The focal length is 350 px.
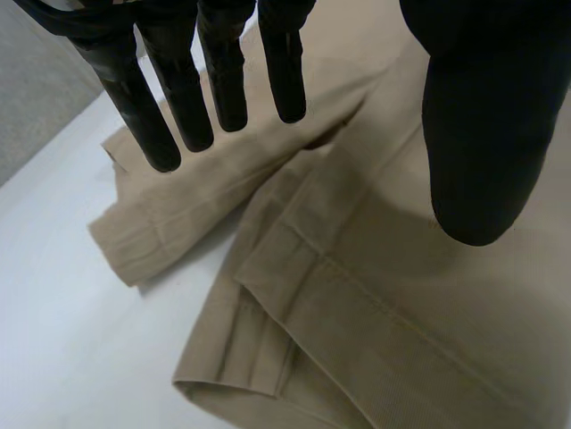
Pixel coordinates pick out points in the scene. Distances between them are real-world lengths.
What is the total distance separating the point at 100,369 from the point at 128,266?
0.067m

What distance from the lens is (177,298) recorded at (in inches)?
8.48

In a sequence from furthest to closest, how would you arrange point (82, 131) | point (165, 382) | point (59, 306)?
point (82, 131)
point (59, 306)
point (165, 382)

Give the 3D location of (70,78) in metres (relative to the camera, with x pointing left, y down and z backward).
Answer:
(0.389, -0.250, -0.624)

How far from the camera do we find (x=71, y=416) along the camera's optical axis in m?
0.198

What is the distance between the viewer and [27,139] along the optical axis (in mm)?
610

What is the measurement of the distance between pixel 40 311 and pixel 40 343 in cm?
3.8

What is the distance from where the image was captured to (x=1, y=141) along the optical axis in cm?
58.8

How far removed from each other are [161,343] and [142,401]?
1.20 inches

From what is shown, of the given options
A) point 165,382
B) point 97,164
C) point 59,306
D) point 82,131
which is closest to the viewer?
point 165,382

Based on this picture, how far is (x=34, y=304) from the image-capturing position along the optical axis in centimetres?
29.5

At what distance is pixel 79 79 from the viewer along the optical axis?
633 millimetres

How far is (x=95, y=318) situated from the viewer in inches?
9.53

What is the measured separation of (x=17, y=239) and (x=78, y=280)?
19.7cm

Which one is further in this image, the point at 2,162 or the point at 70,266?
the point at 2,162

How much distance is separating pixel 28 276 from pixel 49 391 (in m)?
0.161

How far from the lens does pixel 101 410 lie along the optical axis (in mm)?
190

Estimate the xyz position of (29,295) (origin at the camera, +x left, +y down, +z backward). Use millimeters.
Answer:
(228, 69, -308)

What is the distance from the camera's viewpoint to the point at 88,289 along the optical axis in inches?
10.59

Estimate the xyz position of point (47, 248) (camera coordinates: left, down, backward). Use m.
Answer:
(0.241, 0.032, -0.351)

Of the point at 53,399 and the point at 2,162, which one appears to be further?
the point at 2,162

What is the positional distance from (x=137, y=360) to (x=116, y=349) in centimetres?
2.3

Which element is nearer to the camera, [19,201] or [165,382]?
[165,382]
